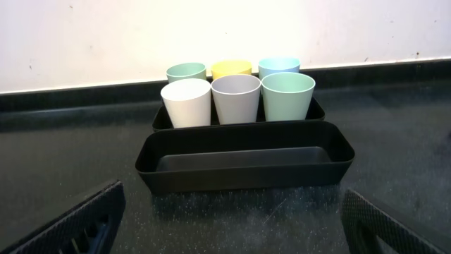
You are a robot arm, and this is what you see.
<question>Which would turn out longer in real life, the black tray at column 277, row 154 or the mint green cup at column 282, row 94?</question>
<answer>the black tray</answer>
<question>Is the grey cup at column 238, row 101 less than 0.1 m wide? Yes or no?</question>
<answer>yes</answer>
<question>Up or down in the image: which way must the black tray at column 277, row 154 move to reach the light blue cup at column 280, row 63?</question>
<answer>up</answer>
<question>Relative to the light blue cup at column 280, row 63, how far left/right, up/down and forward/back is the grey cup at column 238, row 101, using the camera's directions?</question>
<answer>0.087 m to the left / 0.083 m down / 0.108 m back</answer>
<question>which way does the mint green cup at column 282, row 94 move in the image to get to the black tray at column 277, row 154, up or down?</question>
<answer>down</answer>
